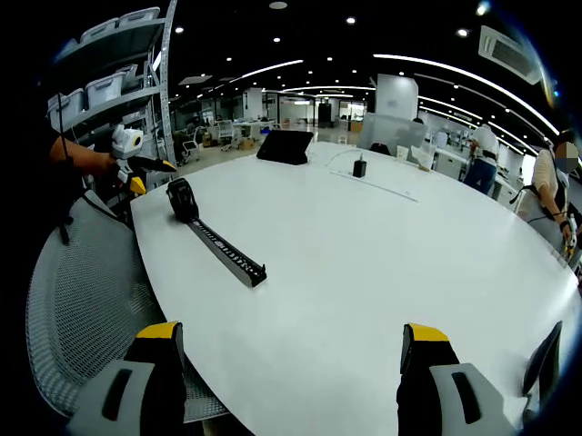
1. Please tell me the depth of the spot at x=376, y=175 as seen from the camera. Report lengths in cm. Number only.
60.2
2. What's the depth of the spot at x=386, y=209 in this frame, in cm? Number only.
40.7
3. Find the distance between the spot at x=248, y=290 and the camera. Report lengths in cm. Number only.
23.2
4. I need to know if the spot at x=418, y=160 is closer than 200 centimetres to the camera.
Yes
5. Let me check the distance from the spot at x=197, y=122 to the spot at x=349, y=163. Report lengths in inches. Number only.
212.7
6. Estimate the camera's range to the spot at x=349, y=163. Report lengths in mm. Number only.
710
